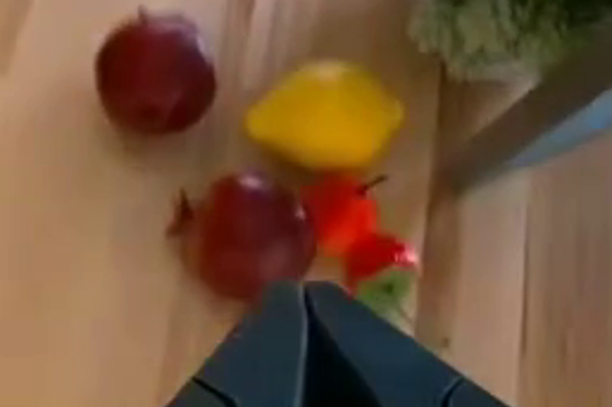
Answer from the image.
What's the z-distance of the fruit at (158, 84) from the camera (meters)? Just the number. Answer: 0.281
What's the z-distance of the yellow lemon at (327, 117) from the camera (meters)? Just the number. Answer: 0.287
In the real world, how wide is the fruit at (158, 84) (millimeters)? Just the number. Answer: 43
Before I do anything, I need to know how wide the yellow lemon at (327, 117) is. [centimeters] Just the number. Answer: 4.7
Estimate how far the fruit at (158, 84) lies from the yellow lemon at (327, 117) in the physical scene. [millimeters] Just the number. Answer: 64
